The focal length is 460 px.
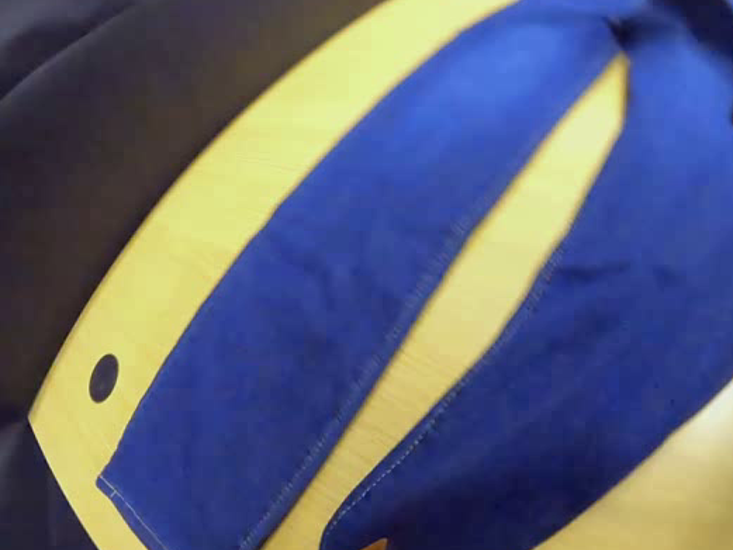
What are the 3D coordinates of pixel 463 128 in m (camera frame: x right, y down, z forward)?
(0.077, -0.141, 0.352)

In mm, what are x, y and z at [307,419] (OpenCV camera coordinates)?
(-38, 99, 261)

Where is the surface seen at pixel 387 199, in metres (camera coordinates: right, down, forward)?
(0.015, -0.067, 0.341)

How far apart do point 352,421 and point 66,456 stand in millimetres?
351

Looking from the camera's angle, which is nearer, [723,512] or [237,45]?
[723,512]

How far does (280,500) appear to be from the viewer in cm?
23.5

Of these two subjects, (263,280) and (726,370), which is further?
(263,280)

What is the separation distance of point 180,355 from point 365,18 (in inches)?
23.10

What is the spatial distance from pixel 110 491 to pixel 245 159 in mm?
403

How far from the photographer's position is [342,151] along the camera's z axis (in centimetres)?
39.9

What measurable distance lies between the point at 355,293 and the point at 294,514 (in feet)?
0.55

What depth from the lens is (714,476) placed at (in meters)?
0.15

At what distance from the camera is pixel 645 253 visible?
22.4cm

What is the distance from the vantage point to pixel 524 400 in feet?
0.69

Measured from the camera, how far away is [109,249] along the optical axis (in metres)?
0.48

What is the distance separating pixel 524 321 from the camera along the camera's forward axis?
240 mm

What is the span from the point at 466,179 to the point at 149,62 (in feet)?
1.10

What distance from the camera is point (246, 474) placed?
254mm

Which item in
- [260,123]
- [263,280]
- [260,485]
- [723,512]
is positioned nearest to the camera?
[723,512]

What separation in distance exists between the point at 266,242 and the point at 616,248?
0.27 meters

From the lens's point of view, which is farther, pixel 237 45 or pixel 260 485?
pixel 237 45

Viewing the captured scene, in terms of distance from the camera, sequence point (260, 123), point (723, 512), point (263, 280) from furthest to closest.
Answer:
point (260, 123) → point (263, 280) → point (723, 512)

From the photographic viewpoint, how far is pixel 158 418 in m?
0.32
